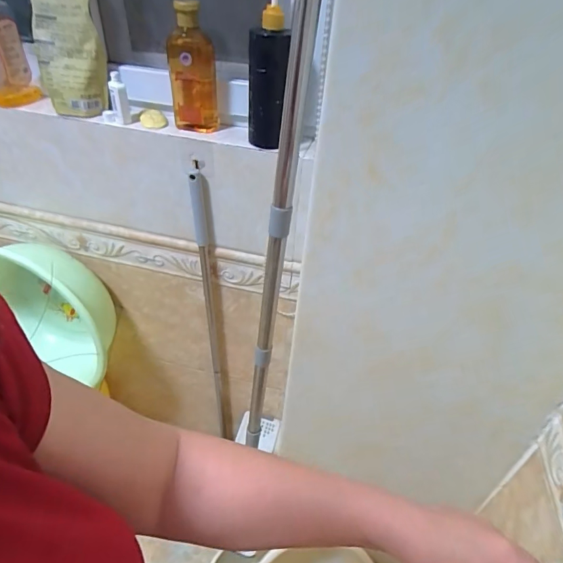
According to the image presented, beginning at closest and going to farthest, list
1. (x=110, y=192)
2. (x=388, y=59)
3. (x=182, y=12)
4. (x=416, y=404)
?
(x=388, y=59) < (x=182, y=12) < (x=416, y=404) < (x=110, y=192)

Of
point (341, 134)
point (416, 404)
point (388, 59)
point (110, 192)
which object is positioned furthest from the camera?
point (110, 192)

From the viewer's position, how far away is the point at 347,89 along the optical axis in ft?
1.278

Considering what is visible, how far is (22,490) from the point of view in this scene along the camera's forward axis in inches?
7.86

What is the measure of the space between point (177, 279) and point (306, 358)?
1.154ft

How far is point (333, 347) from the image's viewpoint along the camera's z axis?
1.929 ft

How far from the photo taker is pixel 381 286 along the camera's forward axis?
1.644ft

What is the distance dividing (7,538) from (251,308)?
647 mm

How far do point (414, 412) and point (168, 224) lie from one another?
52.9cm

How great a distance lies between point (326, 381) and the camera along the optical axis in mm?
623

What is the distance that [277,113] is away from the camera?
1.884 feet

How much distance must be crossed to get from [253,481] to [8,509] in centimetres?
18.4

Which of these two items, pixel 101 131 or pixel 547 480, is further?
pixel 101 131

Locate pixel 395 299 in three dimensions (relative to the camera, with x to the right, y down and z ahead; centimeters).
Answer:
(14.6, 2.3, 51.1)

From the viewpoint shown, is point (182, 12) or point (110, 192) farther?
point (110, 192)

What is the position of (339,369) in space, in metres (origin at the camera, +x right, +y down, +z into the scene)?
(0.087, 0.134, 0.609)

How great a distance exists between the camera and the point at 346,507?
12.47 inches

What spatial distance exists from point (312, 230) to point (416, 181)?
13.7cm

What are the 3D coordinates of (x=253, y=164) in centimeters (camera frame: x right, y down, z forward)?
(-4.5, -18.4, 62.4)

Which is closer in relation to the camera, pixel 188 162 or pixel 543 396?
pixel 543 396

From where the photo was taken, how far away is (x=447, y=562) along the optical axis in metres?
0.295

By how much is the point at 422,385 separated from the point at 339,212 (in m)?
0.298

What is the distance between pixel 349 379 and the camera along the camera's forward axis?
61.4cm
